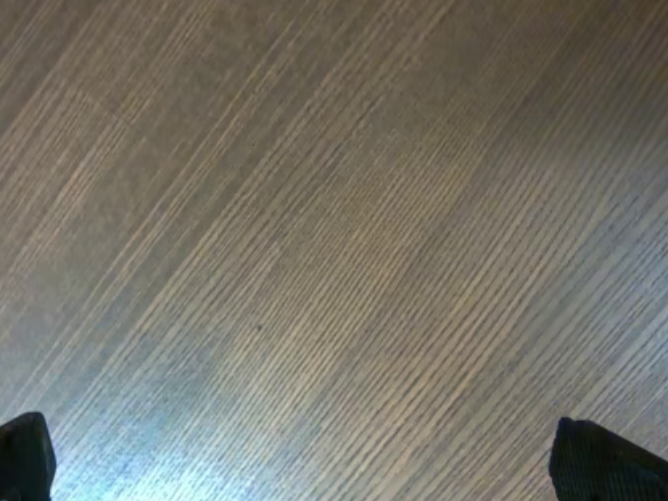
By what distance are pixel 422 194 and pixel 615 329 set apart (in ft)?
0.32

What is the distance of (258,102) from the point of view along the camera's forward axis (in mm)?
243

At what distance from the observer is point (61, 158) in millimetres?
257

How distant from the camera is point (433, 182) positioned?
230 mm

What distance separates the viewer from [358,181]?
0.771ft

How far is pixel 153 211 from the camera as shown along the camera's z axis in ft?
0.82

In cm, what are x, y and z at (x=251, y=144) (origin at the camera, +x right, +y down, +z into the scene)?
(-3.8, -5.0, 24.3)

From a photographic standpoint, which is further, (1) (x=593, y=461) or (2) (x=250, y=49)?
(2) (x=250, y=49)

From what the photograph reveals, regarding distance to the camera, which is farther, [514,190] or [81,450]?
[81,450]

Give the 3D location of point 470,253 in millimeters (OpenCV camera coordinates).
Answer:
(59, 1, 227)

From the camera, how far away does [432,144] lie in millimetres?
231

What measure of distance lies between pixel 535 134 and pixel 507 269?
0.06 m

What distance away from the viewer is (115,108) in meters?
0.25

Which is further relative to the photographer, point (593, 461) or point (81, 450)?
point (81, 450)

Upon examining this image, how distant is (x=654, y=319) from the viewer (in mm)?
216

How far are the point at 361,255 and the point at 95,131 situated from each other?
14.6cm

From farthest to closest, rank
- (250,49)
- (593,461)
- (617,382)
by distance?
(250,49) > (617,382) > (593,461)

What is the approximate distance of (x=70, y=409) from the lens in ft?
0.83

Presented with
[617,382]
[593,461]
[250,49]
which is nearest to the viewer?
[593,461]

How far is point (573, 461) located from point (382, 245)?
149mm

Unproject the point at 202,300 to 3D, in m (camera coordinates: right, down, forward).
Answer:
(-0.062, 0.023, 0.244)

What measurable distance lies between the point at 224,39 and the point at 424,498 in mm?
228

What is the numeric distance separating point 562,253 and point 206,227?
15.8 centimetres
